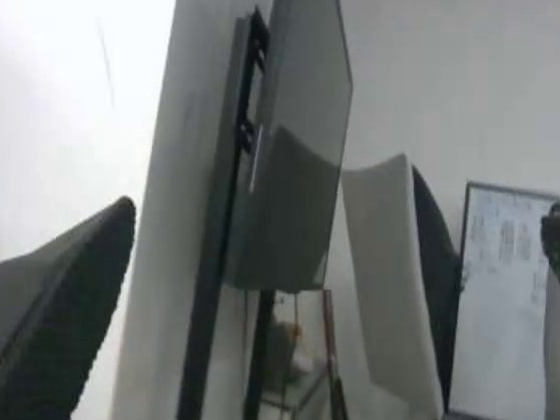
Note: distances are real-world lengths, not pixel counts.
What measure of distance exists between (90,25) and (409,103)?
2.470 metres

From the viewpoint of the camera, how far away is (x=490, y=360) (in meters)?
2.430

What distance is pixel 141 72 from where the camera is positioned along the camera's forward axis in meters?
0.881

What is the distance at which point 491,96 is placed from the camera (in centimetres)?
295.2

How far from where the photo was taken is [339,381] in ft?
8.719

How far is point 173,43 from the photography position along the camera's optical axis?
2.925ft

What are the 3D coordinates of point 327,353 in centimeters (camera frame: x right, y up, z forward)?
(26.7, -60.0, 271.8)

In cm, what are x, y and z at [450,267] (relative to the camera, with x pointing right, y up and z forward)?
(62.4, -15.5, 175.3)

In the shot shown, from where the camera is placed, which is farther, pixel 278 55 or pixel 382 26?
pixel 382 26

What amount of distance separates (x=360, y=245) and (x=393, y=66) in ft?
4.985

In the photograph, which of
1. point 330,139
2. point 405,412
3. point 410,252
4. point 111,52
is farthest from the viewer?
point 405,412

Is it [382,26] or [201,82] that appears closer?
[201,82]

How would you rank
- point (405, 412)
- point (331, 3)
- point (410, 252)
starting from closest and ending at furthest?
point (331, 3) < point (410, 252) < point (405, 412)

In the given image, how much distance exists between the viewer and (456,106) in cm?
299.5

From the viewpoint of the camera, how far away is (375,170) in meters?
1.722

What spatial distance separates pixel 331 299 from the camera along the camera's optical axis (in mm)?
2904

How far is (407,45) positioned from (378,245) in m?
1.685

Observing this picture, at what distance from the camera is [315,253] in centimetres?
137.8

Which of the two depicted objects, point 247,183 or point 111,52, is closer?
point 247,183

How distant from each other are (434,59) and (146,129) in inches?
101.49

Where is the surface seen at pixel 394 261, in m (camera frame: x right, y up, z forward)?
(0.399, -0.132, 1.680)

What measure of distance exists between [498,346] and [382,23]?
5.506 feet

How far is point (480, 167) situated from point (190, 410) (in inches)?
97.50
